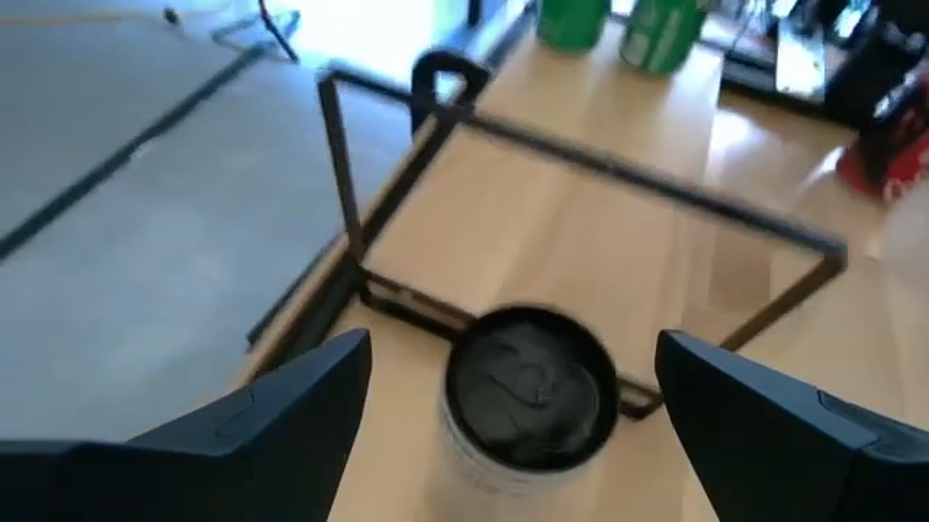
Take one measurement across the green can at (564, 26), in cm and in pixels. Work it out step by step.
Actual span ~ 6.1 cm
Edge pixels: (537, 26), (603, 26)
Span in pixels = 603 - 537 = 66 px
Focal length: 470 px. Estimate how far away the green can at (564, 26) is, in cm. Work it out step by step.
Distance from the camera = focal length * actual span / span in pixels = 470 * 6.1 / 66 = 43.4 cm
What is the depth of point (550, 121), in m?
0.394
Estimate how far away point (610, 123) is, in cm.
39.8
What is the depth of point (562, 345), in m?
0.150
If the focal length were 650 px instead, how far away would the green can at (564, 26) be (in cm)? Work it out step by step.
Distance from the camera = focal length * actual span / span in pixels = 650 * 6.1 / 66 = 60.1 cm
